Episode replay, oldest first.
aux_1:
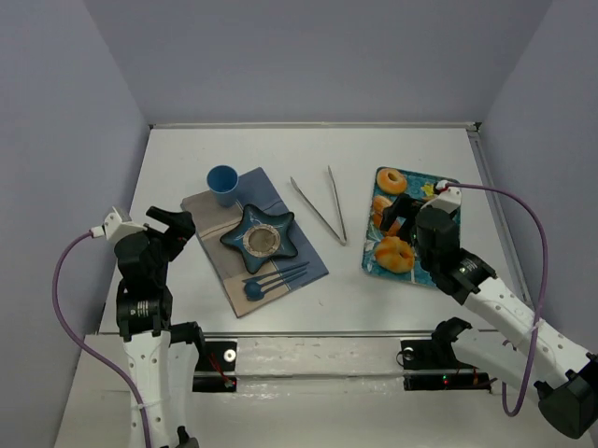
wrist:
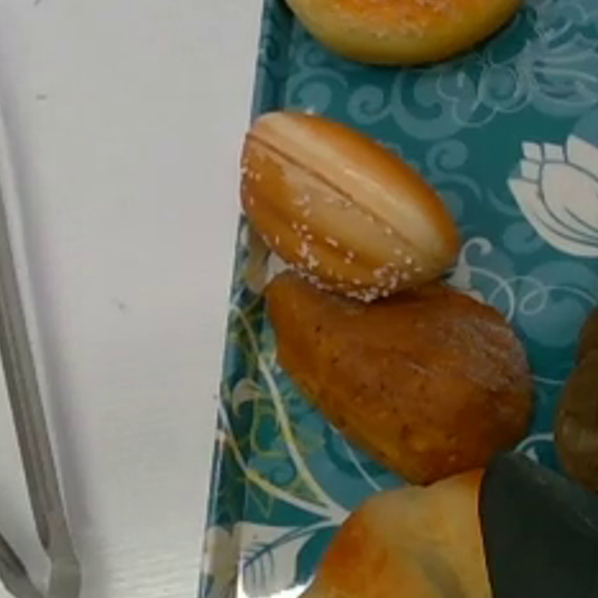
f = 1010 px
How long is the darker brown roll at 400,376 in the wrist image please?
It's about 7.9 cm long.

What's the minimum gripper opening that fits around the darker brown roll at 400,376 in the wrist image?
Maybe 5.4 cm.

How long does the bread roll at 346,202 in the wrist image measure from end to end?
About 7.4 cm, I think.

